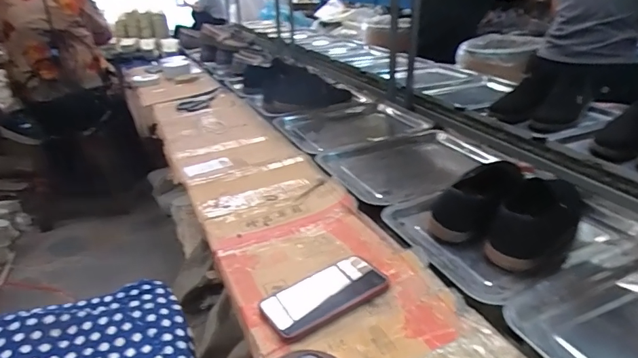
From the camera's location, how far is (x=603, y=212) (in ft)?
2.505

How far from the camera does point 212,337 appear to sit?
120.9 cm

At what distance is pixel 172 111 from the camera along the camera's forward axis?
4.603ft

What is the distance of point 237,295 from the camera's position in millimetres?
597

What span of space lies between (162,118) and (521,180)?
3.396 feet

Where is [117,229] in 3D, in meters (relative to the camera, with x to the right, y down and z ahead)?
(-0.930, 0.234, 2.018)

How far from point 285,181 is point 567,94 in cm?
87.5

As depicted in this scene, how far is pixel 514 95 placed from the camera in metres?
1.351

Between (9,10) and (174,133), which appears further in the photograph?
(9,10)

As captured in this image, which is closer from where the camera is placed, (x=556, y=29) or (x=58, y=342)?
(x=58, y=342)

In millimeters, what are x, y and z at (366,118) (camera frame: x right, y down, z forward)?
(146, -184, 1336)

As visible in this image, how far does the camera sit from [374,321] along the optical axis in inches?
21.61

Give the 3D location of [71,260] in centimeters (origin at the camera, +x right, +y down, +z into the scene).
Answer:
(-104.4, 34.5, 184.3)

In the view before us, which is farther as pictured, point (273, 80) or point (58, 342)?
point (273, 80)

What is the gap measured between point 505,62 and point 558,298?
194.5cm

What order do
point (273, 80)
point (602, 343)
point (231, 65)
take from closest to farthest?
1. point (602, 343)
2. point (273, 80)
3. point (231, 65)

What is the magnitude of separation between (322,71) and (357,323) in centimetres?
174.6

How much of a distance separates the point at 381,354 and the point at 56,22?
1819mm

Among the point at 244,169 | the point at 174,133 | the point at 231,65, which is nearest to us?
the point at 244,169

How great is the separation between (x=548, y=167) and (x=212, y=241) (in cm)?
78.7

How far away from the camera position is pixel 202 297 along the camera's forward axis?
1314mm

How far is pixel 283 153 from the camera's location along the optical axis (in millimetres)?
1032

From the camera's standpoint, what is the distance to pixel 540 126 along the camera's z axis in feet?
3.963
